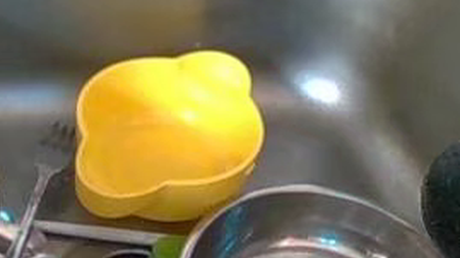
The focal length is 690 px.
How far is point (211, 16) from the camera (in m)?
0.438
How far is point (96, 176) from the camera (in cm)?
36.1
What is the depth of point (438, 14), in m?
0.408
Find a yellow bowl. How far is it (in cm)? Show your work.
Location: (168, 125)
Endpoints: (79, 135), (262, 135)
Size in pixels = 262 - 79 = 183 px
Real size ~ 10.3 cm
Depth = focal length * real size / size in pixels = 690 * 10.3 / 183 = 38.8 cm
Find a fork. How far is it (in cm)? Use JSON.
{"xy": [55, 149], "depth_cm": 42.0}
